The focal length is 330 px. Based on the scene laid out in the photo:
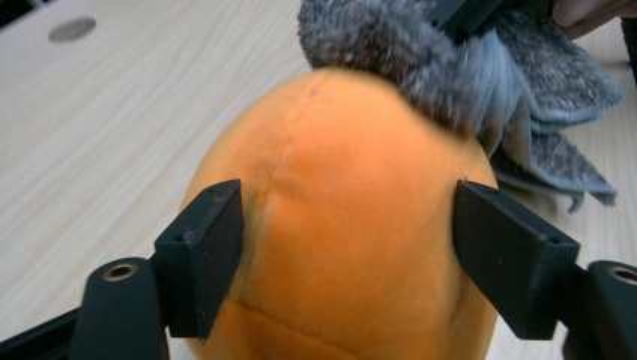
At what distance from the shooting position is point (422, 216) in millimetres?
88

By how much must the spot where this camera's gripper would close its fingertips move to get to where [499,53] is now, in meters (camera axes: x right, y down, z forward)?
(0.056, -0.053, 0.003)

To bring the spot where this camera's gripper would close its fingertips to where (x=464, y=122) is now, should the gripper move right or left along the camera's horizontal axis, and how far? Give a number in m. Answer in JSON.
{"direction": "right", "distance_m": 0.040}

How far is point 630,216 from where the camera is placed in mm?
180

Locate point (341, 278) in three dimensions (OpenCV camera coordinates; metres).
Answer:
(0.006, 0.025, 0.084)

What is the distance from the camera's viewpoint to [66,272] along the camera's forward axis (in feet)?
0.61

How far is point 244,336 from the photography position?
0.291 ft

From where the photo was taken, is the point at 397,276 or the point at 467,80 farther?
the point at 467,80

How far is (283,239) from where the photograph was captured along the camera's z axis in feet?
0.28

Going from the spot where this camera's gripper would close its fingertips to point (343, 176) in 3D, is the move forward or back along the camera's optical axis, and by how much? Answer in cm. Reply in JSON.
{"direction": "back", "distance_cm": 2.6}

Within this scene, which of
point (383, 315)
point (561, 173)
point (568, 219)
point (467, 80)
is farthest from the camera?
point (568, 219)

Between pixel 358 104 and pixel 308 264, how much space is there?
0.173 ft

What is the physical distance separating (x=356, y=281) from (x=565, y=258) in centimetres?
4.5

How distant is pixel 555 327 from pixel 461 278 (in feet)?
0.08

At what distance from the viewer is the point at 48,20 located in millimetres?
371

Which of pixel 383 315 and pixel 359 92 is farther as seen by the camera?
pixel 359 92

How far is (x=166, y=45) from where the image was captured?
31.7 cm

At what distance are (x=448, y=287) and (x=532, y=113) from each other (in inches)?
3.53

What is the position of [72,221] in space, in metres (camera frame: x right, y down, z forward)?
(-0.157, 0.026, 0.207)

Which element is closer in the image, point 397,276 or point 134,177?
point 397,276

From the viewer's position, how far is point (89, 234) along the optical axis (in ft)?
0.66

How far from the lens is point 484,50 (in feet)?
0.38

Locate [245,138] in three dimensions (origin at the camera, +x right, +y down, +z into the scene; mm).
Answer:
(-22, -13, 99)

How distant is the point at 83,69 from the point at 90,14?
11.4cm

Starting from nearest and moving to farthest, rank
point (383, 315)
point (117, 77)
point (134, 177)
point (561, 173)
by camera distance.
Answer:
point (383, 315)
point (561, 173)
point (134, 177)
point (117, 77)

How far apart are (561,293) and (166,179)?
0.22m

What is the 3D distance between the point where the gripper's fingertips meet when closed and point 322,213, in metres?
0.03
